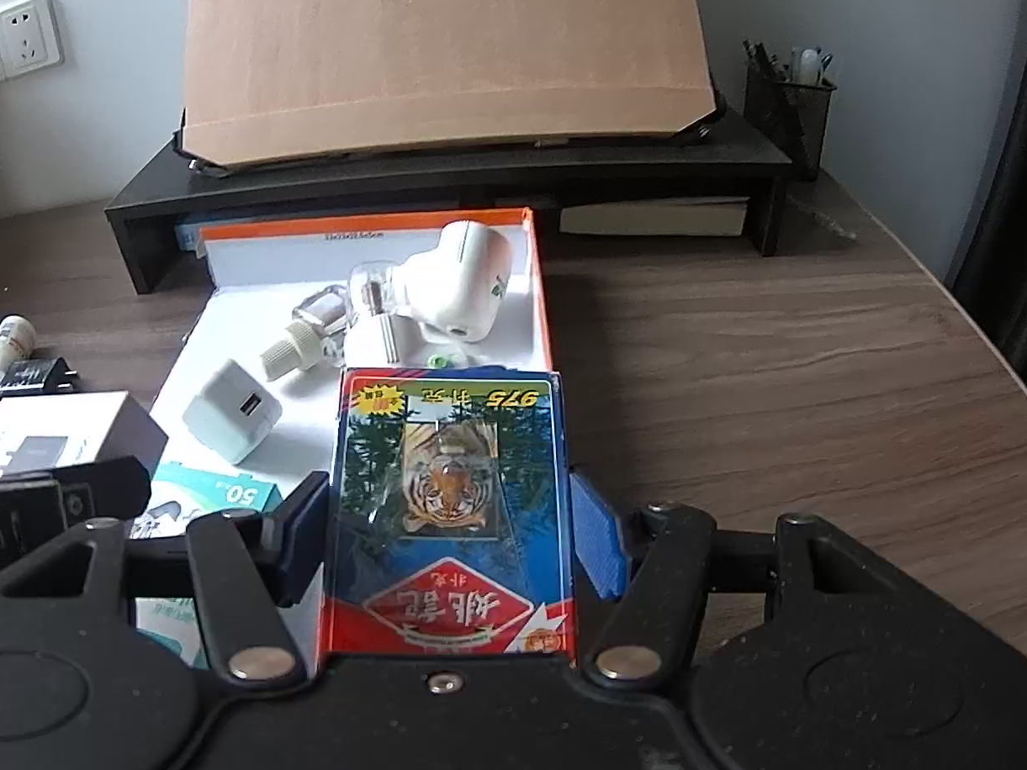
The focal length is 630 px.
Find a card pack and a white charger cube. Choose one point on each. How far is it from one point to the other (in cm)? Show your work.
Card pack: at (448, 499), depth ≈ 13.2 cm
White charger cube: at (232, 415), depth ≈ 27.9 cm
Gap in the image plane ≈ 10.0 cm
Depth gap = 27.9 − 13.2 = 14.7 cm
Total distance = √(gap in the image plane² + depth gap²) = √(10.0² + 14.7²) = 17.8 cm
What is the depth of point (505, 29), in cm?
41.0
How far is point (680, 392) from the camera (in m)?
0.325
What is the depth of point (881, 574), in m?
0.066
